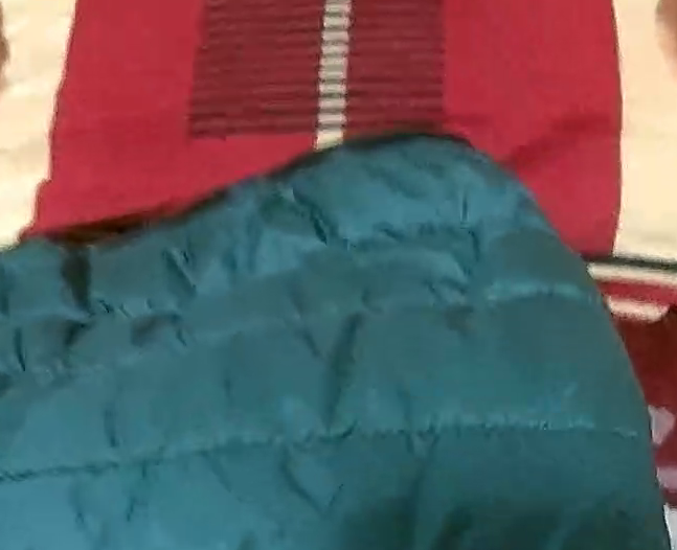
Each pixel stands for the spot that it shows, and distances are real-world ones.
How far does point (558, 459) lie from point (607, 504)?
0.51 inches

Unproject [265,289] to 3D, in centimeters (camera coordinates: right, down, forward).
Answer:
(-2.0, 0.4, 18.0)

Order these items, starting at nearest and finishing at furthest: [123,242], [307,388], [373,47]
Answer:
[307,388], [123,242], [373,47]

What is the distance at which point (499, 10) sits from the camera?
30.1 centimetres

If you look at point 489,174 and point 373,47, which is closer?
point 489,174

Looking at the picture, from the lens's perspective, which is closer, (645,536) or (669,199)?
(645,536)

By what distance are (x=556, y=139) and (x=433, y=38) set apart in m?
0.076

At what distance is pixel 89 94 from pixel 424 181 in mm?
200

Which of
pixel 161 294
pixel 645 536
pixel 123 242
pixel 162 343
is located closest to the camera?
pixel 645 536

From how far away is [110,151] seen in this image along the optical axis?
0.307 m

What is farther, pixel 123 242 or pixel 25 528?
pixel 123 242

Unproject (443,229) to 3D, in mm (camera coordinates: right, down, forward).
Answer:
(30, -14, 187)

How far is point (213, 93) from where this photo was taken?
1.005ft

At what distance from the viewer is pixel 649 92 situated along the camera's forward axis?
0.286 meters

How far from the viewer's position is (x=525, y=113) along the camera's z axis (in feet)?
0.963

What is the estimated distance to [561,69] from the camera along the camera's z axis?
0.294 meters

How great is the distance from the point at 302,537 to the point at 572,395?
0.062 m

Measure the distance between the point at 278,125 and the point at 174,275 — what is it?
12.4 centimetres

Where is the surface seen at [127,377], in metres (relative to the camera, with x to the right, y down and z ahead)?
(-0.051, 0.023, 0.149)

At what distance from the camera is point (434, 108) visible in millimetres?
298

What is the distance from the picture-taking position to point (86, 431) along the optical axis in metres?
0.134

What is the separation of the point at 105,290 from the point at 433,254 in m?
0.106

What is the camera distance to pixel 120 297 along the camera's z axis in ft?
0.655
